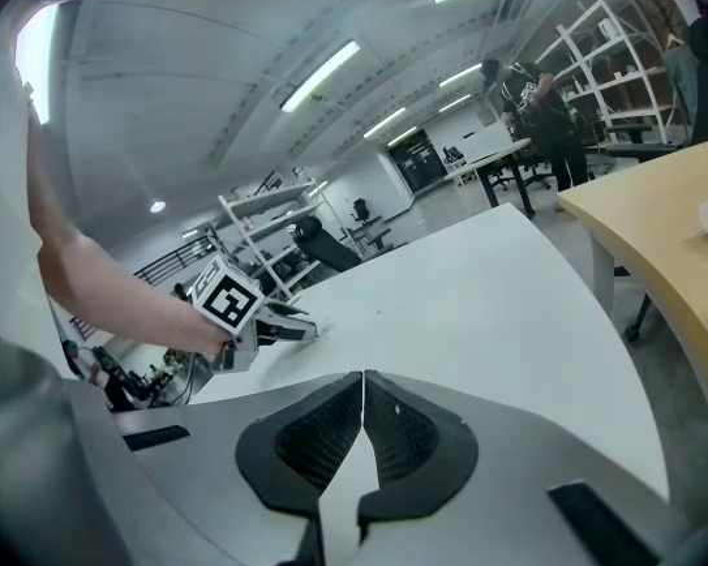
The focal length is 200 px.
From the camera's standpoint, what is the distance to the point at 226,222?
234.4cm

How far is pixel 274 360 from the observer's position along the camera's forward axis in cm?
36.9

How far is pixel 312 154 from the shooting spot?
14.642 feet

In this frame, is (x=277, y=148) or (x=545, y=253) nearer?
(x=545, y=253)

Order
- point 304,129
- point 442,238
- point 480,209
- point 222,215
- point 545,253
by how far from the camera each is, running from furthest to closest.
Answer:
point 304,129
point 480,209
point 222,215
point 442,238
point 545,253

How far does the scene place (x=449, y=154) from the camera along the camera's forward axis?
187.12 inches

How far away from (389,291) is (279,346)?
27.2 cm

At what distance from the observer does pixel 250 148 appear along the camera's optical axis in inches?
108.68

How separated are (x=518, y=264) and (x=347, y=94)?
4.23 metres

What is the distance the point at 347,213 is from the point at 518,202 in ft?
14.68

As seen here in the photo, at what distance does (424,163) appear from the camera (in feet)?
17.34

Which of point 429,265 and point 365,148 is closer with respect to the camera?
point 429,265

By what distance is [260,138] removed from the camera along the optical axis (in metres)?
2.69

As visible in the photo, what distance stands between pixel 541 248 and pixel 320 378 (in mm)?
318

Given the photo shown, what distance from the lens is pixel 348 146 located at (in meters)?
4.71

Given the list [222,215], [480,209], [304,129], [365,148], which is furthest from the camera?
[365,148]

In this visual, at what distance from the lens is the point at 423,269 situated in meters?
0.33

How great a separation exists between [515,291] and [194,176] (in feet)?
12.79

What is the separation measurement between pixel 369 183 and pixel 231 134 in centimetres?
404.7

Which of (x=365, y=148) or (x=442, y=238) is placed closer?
(x=442, y=238)

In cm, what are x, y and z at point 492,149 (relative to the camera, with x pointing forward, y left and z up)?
(131.6, -122.7, 119.3)

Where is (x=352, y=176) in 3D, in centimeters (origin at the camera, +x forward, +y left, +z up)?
(534.6, 5.5, 311.9)

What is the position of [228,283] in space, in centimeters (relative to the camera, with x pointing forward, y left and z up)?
(22.2, 15.5, -0.2)
